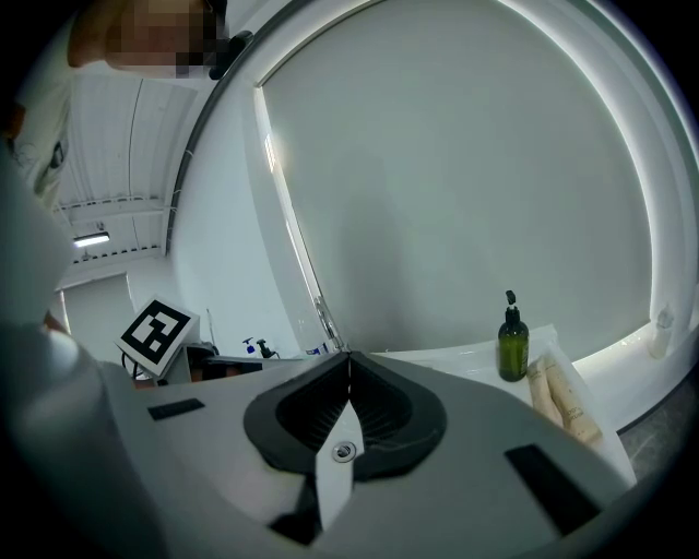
What's the distance to the surface at (297,134) from the camera position (mm)?
650 mm
200 mm — is the surface at (451,228) closer than that to the camera?
No
How far away from the viewer does the surface at (498,249) sit (mm)?
402 mm
